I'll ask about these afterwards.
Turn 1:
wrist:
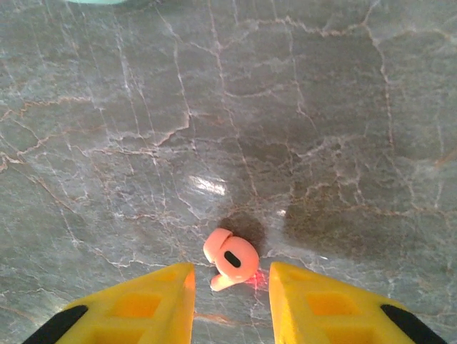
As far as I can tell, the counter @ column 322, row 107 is 0.081 meters from the camera.
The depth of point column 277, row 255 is 0.106 meters.
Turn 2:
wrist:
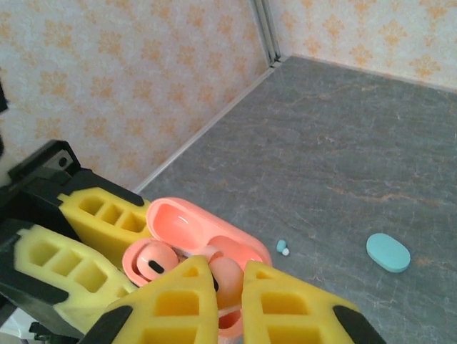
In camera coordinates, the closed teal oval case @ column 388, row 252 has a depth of 0.398 meters.
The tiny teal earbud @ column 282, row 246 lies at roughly 0.471 meters from the camera.
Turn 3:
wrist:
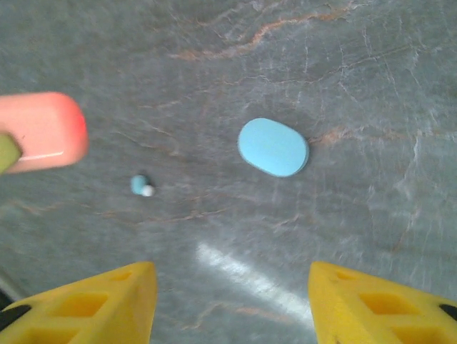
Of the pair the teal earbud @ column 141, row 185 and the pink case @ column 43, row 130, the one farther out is the teal earbud.
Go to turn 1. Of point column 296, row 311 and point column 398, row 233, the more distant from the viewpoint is point column 398, row 233.
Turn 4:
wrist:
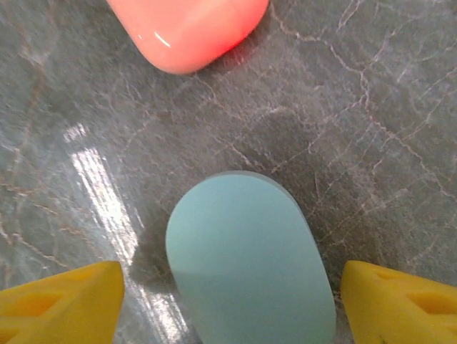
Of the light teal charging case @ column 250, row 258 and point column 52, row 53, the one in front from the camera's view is the light teal charging case @ column 250, row 258.
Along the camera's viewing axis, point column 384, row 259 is 0.093 meters out.
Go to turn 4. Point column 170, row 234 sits 0.078 meters from the camera.
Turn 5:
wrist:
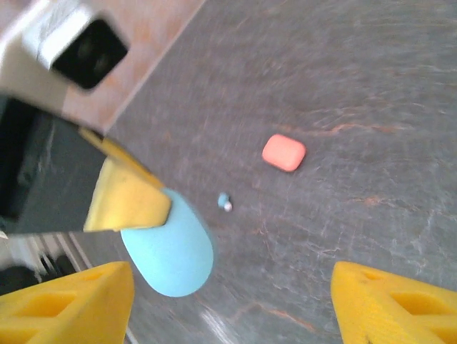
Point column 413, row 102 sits 0.364 meters from the camera.
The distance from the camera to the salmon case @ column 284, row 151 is 0.399 meters.
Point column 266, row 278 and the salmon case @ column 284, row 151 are 0.174 meters apart.
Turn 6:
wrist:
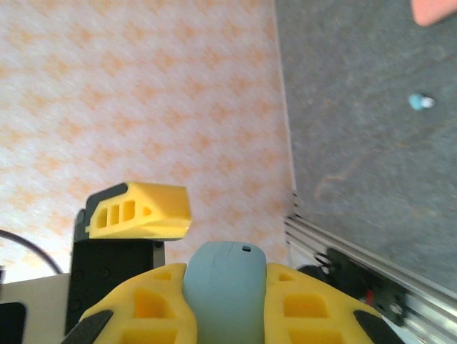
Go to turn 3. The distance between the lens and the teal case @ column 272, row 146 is 0.228 meters.
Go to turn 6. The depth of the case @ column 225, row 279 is 0.075 meters.
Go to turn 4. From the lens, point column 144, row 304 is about 0.107 meters away.
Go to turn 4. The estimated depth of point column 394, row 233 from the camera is 0.092 meters.
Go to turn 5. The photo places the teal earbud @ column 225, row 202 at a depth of 0.422 meters.
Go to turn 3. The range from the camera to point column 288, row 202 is 0.248 meters.
